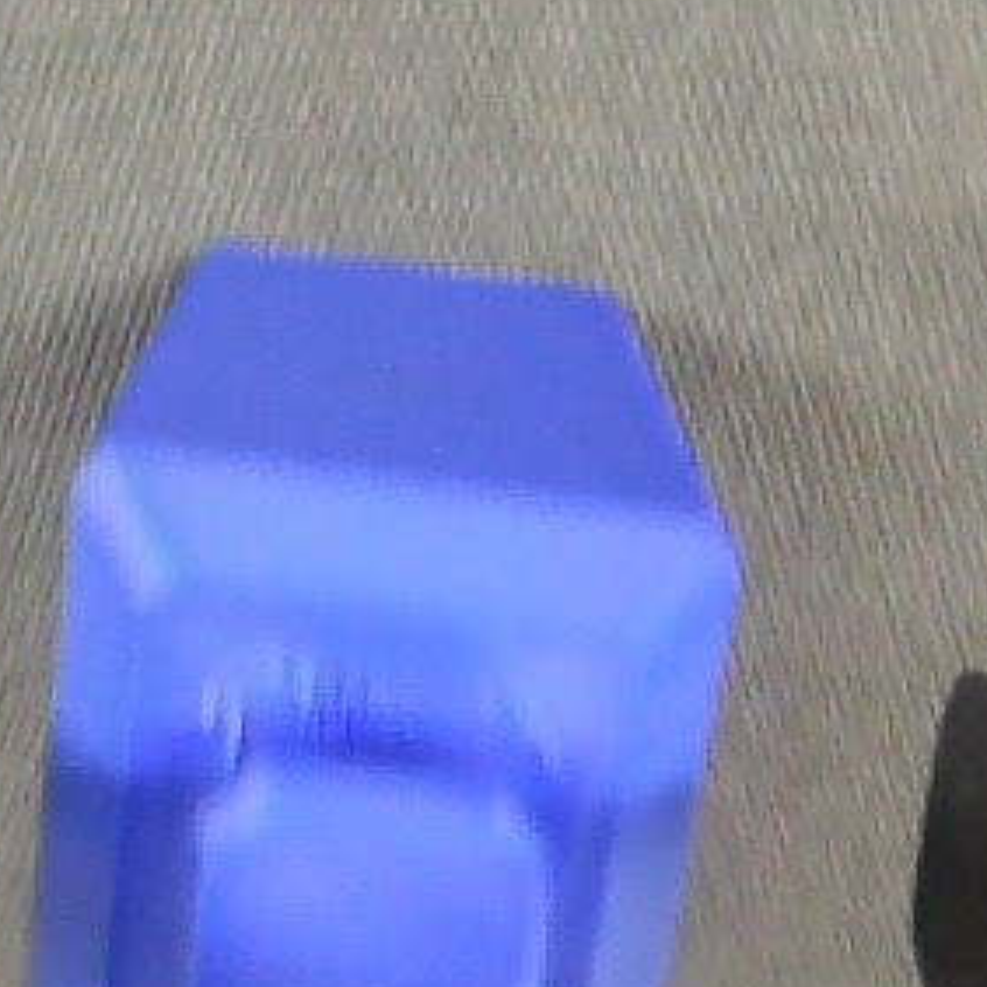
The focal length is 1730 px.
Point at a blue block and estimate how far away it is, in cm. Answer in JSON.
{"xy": [400, 610], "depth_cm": 11.4}
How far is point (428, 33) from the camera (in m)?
0.18
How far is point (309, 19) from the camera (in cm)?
17.7
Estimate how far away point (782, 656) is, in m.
0.19
